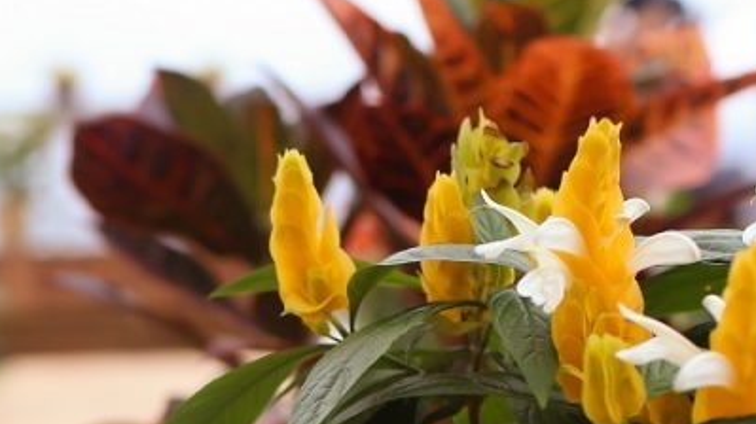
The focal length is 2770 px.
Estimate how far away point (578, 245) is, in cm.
101.8
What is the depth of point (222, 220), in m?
1.413
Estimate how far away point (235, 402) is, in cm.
106.8
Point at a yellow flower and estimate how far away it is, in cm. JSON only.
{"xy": [590, 254], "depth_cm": 102.3}
